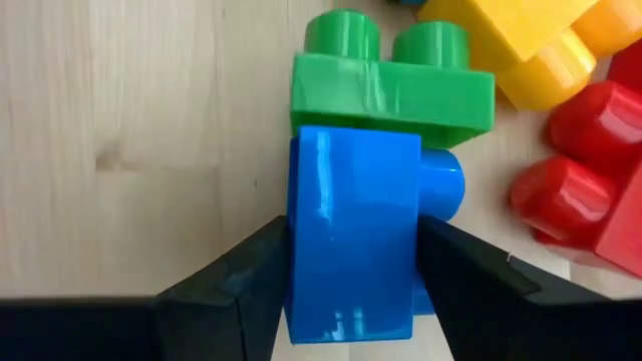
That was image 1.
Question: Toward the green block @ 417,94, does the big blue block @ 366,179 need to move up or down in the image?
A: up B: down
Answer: A

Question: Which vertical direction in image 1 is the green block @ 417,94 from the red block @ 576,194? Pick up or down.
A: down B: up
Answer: B

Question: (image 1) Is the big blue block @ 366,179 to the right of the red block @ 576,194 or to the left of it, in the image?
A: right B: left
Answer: B

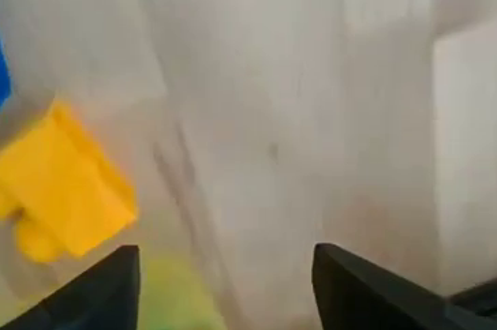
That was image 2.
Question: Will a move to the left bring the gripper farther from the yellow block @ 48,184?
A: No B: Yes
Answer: A

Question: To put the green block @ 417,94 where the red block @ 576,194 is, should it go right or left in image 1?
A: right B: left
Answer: A

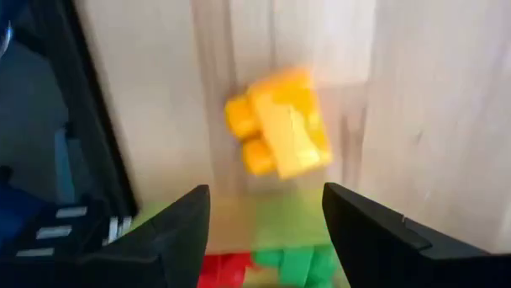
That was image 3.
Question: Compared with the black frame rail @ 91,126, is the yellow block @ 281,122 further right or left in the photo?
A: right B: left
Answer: A

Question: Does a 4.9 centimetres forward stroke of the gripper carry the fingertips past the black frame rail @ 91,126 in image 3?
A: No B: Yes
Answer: A

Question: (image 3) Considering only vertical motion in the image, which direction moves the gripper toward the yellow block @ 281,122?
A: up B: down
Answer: A

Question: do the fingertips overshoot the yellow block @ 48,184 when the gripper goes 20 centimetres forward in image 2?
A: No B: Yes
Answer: B

